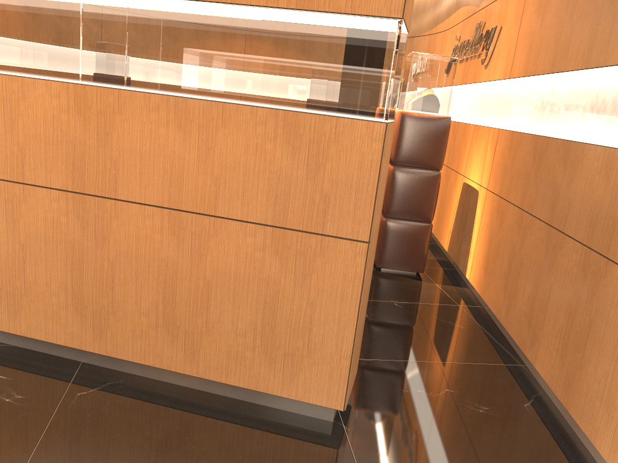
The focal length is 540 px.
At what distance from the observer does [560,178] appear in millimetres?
3190

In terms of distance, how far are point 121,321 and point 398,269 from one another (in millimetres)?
2969

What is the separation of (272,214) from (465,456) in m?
1.42

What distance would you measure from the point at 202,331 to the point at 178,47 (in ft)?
4.32

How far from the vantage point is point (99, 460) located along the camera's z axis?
2.16 meters

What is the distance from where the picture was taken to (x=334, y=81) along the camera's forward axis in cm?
221

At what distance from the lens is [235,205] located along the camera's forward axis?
2.43 metres

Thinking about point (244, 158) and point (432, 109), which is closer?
point (244, 158)

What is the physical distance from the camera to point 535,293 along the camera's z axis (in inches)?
132

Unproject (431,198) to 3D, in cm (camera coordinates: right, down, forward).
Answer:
(112, -31, 488)

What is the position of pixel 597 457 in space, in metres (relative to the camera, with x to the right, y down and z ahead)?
(1.37, 1.08, 2.54)

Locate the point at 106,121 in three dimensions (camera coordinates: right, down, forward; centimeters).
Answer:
(-94, -51, 248)

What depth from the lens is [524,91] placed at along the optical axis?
399cm

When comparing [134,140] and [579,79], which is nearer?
[134,140]

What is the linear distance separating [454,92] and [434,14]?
1993 millimetres

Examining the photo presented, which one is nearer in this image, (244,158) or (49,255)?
(244,158)

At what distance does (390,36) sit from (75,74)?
1445 millimetres

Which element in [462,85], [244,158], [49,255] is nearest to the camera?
[244,158]

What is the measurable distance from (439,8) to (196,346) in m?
6.54

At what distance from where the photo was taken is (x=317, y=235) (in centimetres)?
237

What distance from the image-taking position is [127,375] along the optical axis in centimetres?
280

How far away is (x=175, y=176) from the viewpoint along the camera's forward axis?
2.46 m

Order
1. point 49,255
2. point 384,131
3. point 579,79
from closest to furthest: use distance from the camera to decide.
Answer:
1. point 384,131
2. point 49,255
3. point 579,79
